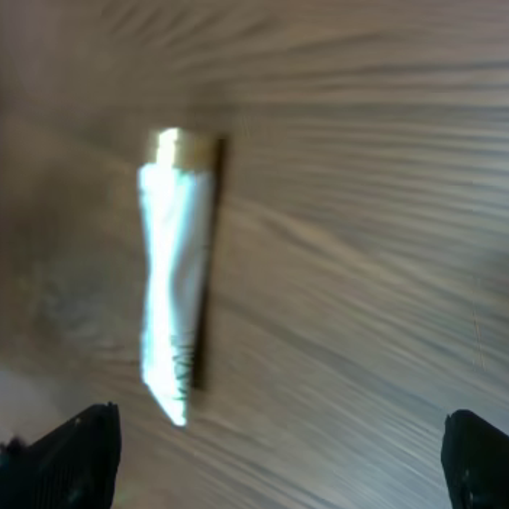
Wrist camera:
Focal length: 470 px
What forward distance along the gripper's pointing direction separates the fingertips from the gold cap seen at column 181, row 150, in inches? 9.3 in
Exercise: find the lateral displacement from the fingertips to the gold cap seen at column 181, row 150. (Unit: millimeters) 68 mm to the left
